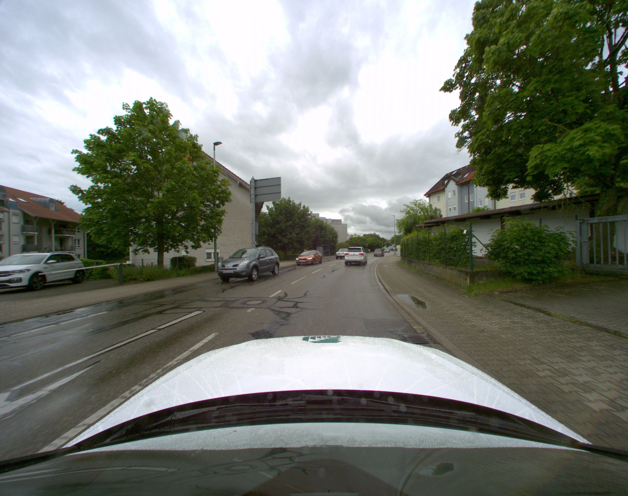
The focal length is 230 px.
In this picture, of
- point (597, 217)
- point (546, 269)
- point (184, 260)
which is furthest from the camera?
point (184, 260)

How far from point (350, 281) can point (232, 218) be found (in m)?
19.4

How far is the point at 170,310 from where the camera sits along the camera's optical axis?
19.9 ft

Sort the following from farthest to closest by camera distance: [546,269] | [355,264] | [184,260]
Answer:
[355,264] > [184,260] > [546,269]

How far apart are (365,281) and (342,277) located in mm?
1592

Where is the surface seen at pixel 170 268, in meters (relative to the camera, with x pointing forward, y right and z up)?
(13.95, -8.80, -1.31)

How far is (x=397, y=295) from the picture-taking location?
25.2 feet

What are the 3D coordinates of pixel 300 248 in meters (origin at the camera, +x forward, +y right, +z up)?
(34.11, -2.61, -0.33)

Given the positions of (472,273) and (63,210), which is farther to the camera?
(63,210)

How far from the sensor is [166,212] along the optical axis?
43.5 ft

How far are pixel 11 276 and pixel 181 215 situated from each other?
21.3 feet

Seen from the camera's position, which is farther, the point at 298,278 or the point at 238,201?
the point at 238,201

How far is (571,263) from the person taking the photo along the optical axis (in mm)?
7690

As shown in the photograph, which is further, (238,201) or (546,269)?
(238,201)

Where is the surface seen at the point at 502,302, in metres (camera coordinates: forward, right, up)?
(5.79, 4.54, -1.36)

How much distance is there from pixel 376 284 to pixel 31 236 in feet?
182

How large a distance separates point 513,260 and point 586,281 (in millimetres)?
2007

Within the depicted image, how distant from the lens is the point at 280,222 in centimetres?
3276

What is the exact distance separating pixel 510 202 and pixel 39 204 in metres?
75.3

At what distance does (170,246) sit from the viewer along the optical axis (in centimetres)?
1624

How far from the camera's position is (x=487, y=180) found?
9545mm

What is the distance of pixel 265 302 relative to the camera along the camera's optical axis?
21.8 ft

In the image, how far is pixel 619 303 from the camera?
4942 mm
